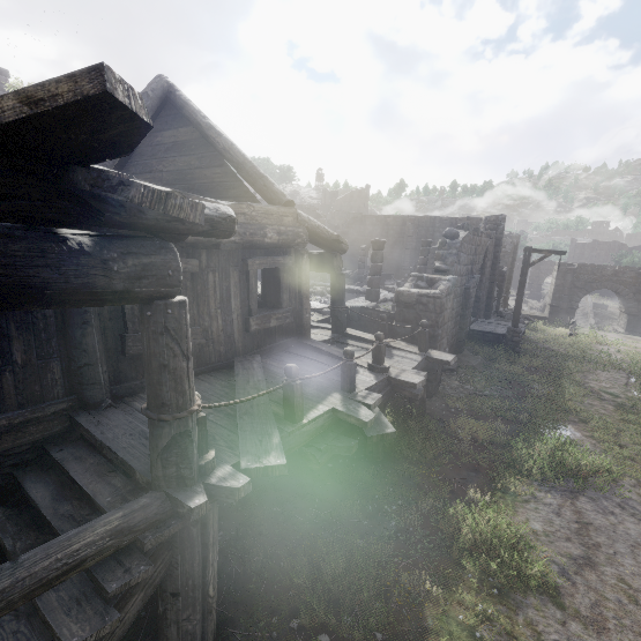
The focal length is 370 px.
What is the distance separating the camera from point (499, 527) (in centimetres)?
556

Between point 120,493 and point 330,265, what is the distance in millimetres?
7392

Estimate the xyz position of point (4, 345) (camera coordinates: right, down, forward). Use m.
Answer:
(-3.50, 0.28, 4.02)

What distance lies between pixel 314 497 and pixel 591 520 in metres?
4.65

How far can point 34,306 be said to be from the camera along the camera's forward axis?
2.43 m

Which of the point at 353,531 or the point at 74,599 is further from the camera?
the point at 353,531

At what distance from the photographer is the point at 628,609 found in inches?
190

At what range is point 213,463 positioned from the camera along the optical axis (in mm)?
3793

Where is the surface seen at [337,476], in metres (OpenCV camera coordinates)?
(0.32, 2.94, 7.04)

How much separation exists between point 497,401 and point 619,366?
8082 millimetres

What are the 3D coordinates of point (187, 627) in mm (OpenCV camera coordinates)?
(-1313, 3026, 3663)

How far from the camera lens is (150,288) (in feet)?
9.89

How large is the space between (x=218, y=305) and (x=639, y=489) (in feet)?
28.6

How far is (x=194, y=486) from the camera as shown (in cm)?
352

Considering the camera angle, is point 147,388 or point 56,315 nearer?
point 147,388

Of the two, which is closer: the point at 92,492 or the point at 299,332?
the point at 92,492

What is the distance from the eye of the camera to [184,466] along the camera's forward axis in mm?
3479

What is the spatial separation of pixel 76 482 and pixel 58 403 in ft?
3.65

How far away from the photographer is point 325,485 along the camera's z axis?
6.98m

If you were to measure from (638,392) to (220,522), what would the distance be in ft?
45.0

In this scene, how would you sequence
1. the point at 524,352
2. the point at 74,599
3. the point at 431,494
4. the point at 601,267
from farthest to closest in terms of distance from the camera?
the point at 601,267
the point at 524,352
the point at 431,494
the point at 74,599

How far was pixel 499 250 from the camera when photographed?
22.4 metres

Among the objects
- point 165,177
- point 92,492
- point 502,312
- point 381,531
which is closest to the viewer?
point 92,492
